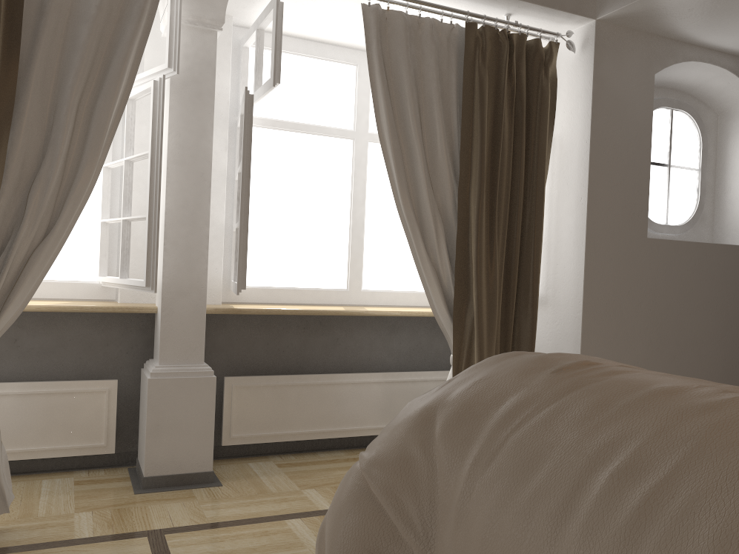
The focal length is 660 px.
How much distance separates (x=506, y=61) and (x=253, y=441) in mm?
2268

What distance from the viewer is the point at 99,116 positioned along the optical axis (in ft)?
8.17

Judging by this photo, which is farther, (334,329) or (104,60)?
(334,329)

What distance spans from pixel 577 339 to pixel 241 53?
90.6 inches

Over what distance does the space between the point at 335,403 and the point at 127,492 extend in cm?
115

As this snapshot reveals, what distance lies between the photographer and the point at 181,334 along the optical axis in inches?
118

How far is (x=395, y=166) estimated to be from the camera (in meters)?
3.01

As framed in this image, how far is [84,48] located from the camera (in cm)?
244

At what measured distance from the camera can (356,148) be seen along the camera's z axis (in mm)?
3837

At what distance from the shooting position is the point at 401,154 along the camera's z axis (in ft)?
9.91

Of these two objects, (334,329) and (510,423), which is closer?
(510,423)

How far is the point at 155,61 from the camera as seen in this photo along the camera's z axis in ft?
10.7

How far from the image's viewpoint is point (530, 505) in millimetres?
650

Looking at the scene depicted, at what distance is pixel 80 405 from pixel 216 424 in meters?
0.69

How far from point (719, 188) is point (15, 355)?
13.0 feet

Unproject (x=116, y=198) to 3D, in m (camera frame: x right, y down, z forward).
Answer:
(-1.27, -0.39, 3.30)

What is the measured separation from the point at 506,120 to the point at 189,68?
1510 millimetres

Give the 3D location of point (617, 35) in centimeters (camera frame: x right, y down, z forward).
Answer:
(125, -122, 331)

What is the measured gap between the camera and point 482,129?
10.0 feet

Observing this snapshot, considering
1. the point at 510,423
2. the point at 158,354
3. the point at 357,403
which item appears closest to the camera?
the point at 510,423

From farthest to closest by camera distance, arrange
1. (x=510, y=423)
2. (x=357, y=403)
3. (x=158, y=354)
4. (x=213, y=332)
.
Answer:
(x=357, y=403), (x=213, y=332), (x=158, y=354), (x=510, y=423)

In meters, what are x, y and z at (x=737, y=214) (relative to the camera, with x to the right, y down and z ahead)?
(2.15, -0.37, 3.84)

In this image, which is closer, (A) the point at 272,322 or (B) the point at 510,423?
(B) the point at 510,423
